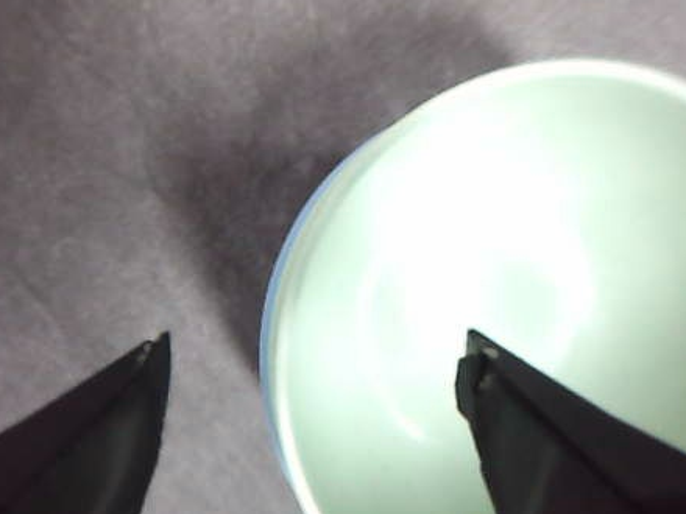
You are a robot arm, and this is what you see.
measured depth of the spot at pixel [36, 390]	22 centimeters
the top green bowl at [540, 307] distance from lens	25 centimeters
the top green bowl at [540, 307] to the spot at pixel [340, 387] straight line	8 centimeters
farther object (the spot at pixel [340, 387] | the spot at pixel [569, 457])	the spot at pixel [340, 387]
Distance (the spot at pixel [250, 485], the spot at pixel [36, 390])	7 centimeters
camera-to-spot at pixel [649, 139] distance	21 centimeters
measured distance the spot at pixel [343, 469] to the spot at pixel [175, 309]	7 centimeters
